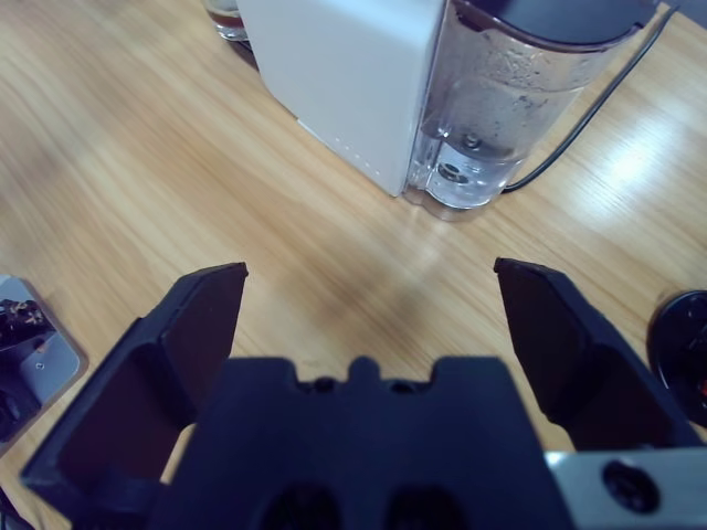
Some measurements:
1. Estimate the distance from the camera to point (44, 213). No need to be exact.
29cm
2. How far does the camera sit from point (520, 248)? No need to be exact.
28cm
3. Would you say point (672, 194) is behind point (384, 38), depth-wise, from the camera's view? Reply YES or NO.
YES
4. Which is the more distant of point (235, 95) and point (109, 368)?
Point (235, 95)
5. Depth reading at point (478, 152)? No need to be exact.
20cm
6. need distance point (672, 194) to point (235, 95)
No need to be exact.
42cm
